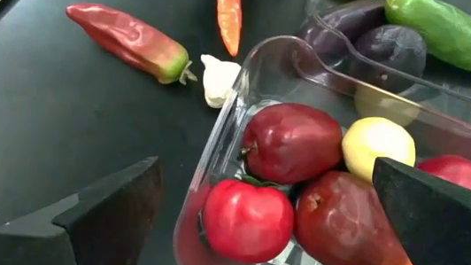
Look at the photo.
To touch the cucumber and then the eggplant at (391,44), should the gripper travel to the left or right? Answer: left
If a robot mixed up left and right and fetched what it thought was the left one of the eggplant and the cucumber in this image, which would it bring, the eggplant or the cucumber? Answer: the cucumber
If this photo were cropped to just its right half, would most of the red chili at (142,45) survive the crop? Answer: no
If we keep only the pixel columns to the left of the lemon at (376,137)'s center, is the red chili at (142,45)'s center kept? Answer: yes
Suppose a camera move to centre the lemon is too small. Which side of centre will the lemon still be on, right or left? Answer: right
